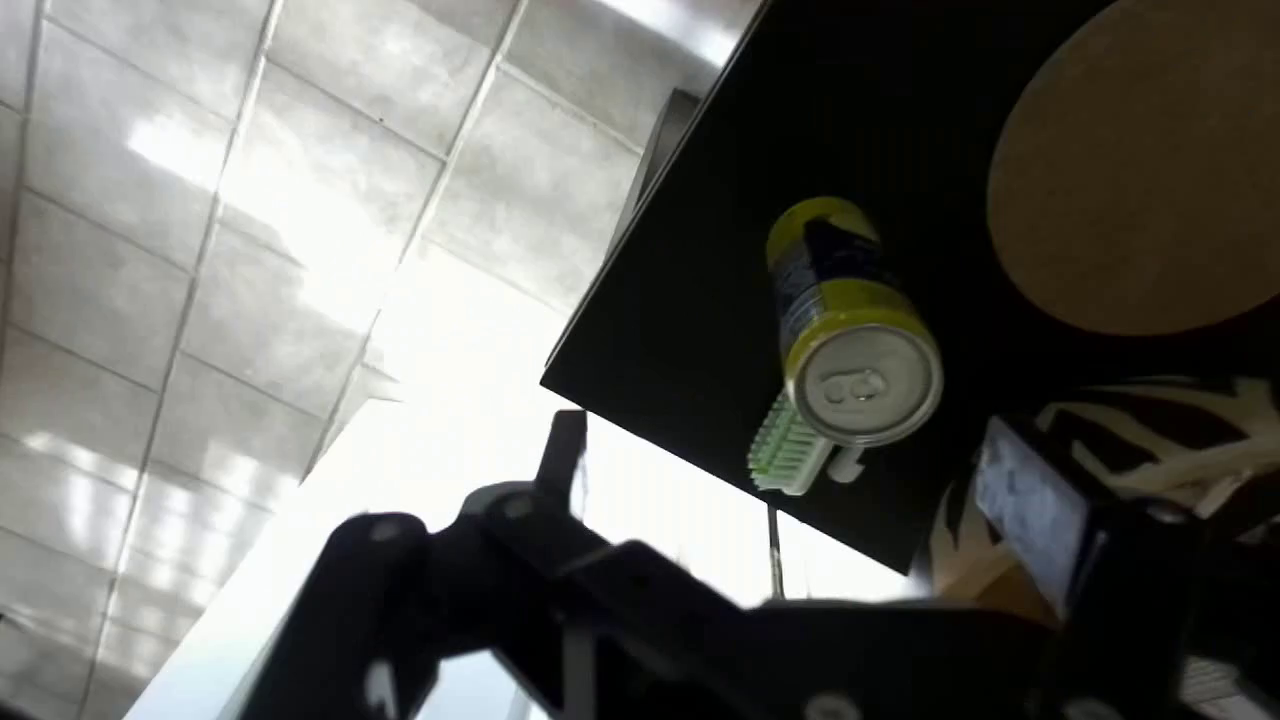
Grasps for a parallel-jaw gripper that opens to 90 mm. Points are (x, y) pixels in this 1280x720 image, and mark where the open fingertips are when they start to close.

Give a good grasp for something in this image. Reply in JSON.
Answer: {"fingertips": [[760, 365], [953, 317]]}

